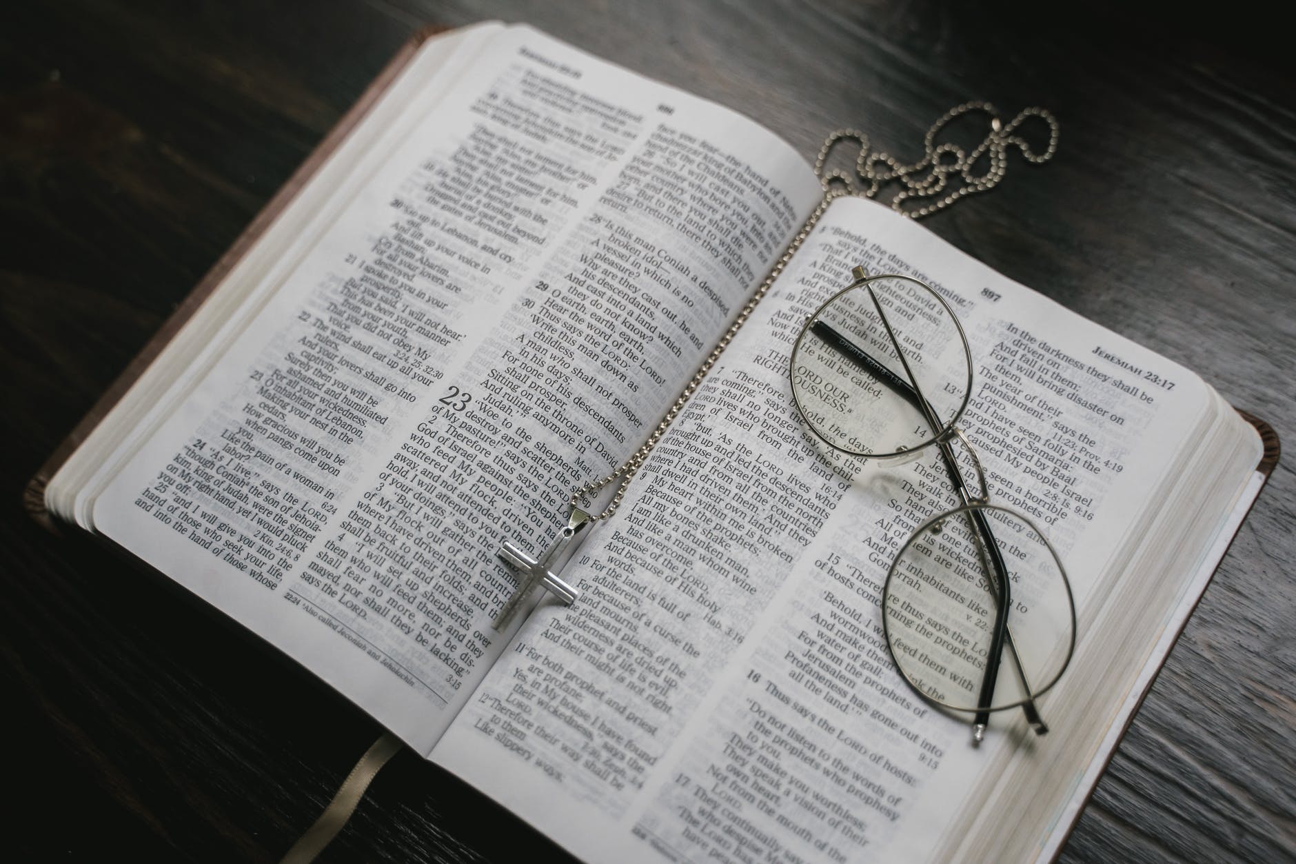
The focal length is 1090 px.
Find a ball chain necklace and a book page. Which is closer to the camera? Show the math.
Ball chain necklace: at (866, 183), depth ≈ 31.5 cm
Book page: at (456, 370), depth ≈ 28.1 cm
Compare the depths: 28.1 < 31.5
Closer: book page
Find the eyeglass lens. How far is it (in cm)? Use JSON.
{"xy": [880, 372], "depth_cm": 28.2}
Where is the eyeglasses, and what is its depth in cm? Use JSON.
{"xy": [958, 556], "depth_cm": 26.0}
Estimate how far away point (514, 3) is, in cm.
34.6
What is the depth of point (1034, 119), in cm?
31.7
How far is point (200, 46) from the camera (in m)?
0.348
